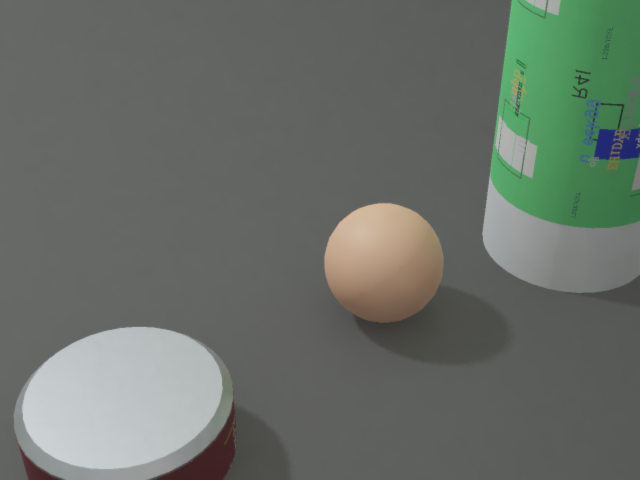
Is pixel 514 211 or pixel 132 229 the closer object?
pixel 514 211

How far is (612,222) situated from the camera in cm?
43.8

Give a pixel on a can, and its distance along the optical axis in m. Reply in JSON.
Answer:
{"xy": [128, 410], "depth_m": 0.349}

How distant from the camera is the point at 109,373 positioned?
366 mm

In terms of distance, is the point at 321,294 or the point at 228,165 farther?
the point at 228,165

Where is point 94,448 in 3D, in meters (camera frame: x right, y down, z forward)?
(-0.083, 0.076, 0.334)

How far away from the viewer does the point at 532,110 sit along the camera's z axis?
0.422m

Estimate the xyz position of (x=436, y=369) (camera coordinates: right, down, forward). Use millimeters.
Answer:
(53, 59, 418)

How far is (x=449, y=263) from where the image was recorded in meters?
0.483

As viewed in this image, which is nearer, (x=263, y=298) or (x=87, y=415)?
(x=87, y=415)

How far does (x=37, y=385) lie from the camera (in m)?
0.360

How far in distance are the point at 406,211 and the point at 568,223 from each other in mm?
81

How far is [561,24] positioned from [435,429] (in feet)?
0.595

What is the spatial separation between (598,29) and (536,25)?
0.029m

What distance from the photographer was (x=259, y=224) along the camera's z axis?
0.512m

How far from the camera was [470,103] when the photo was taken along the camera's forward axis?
63.1cm

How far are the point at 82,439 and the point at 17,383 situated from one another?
8.8cm

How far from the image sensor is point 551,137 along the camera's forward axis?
1.379 feet
